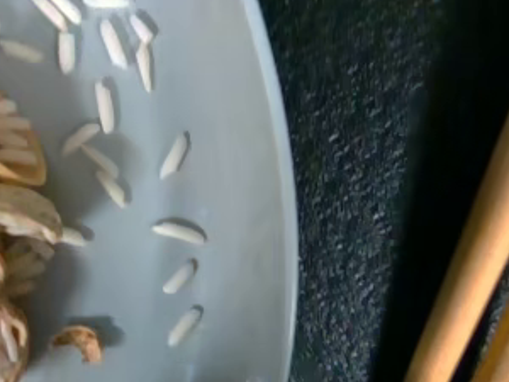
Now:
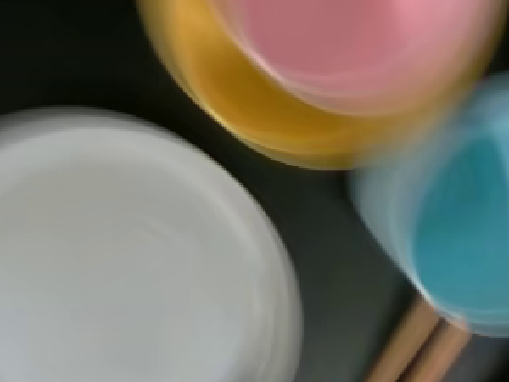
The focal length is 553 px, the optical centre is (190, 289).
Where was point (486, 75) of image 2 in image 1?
out of view
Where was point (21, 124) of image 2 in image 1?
out of view
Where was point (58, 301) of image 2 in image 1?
out of view
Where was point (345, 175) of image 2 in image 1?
out of view
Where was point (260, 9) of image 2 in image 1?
out of view
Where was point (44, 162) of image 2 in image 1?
out of view
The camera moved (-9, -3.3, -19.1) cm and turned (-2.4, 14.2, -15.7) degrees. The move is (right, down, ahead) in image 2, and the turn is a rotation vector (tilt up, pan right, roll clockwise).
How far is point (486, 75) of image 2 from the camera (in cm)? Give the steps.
Same point in image 1: out of view, so can't triangulate
Estimated depth ≈ 24.1 cm
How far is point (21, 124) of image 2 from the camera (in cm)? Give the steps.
Same point in image 1: out of view, so can't triangulate
Estimated depth ≈ 24.2 cm
